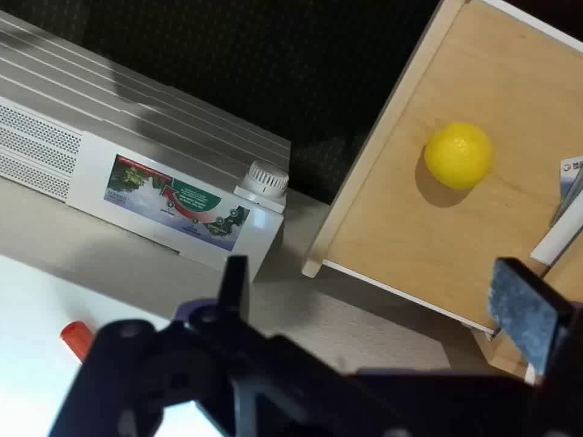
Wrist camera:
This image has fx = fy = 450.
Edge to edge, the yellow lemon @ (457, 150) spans 7 centimeters.
